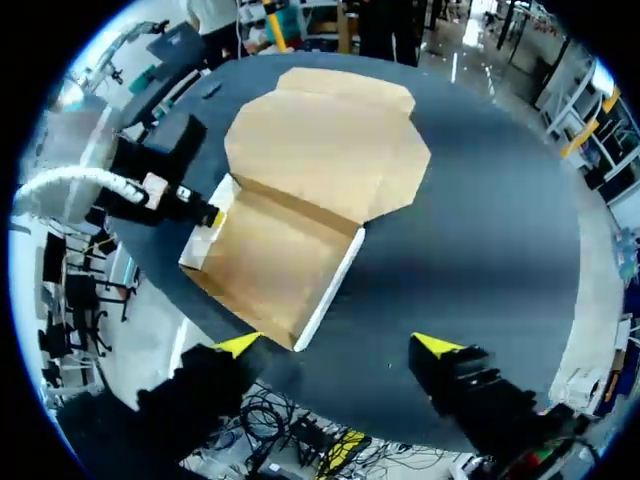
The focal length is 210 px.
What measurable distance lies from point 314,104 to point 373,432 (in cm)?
42.3

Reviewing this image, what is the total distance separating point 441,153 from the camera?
267 mm

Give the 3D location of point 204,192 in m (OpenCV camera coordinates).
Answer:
(-0.218, -0.108, 0.290)

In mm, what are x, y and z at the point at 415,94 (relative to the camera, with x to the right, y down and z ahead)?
(162, -326, 303)

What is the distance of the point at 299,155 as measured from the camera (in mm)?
219

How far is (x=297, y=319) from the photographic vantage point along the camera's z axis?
0.233m

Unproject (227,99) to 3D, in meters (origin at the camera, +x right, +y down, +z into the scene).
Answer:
(-0.263, -0.387, 0.355)

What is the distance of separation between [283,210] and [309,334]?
0.158 m

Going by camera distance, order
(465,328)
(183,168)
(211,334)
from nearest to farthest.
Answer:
1. (183,168)
2. (465,328)
3. (211,334)

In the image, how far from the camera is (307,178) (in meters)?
0.219

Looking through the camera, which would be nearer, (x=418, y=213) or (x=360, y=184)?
(x=360, y=184)

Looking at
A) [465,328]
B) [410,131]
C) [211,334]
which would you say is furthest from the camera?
[211,334]

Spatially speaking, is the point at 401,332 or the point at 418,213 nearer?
the point at 401,332

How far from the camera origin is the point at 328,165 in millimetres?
213

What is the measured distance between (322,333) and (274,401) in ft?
2.809

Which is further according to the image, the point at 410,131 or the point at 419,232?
the point at 419,232

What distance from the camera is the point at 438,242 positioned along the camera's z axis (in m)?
0.239

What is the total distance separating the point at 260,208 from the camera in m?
0.269

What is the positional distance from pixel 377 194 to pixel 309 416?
98.9 cm

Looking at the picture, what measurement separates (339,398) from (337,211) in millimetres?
217

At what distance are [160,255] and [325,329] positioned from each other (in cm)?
31.4

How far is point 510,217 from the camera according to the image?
23.6 cm

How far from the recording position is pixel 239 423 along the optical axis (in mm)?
733
